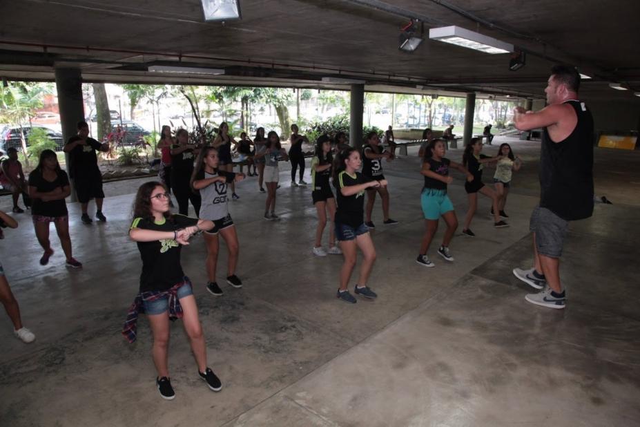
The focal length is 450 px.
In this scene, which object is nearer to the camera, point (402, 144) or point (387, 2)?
point (387, 2)

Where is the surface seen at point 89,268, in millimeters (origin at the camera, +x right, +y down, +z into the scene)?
(-2969, 707, 5793)

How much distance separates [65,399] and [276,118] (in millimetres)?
27385

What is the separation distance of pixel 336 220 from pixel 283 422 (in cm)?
209

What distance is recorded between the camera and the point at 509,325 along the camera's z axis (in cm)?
434

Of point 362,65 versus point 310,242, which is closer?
point 310,242

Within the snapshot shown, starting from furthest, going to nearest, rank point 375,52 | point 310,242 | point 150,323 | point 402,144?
1. point 402,144
2. point 375,52
3. point 310,242
4. point 150,323

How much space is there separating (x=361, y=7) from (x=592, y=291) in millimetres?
4165

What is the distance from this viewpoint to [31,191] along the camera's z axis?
5.17m

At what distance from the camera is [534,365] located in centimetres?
368

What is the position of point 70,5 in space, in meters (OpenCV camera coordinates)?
(-2.62, -2.17, 4.71)

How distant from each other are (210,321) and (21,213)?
648cm

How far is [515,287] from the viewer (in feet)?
17.2

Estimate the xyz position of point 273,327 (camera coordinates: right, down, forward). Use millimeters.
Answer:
(-441, 1084, 4293)

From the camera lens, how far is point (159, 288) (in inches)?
118

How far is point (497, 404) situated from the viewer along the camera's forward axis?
3.18 metres

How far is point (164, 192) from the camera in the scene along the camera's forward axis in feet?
10.2

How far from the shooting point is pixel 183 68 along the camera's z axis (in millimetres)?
8797

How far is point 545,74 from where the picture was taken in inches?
519

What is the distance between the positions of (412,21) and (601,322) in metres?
3.83

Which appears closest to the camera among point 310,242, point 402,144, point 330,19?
point 330,19

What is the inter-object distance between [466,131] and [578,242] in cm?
1800

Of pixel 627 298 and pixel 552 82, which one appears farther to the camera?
pixel 627 298
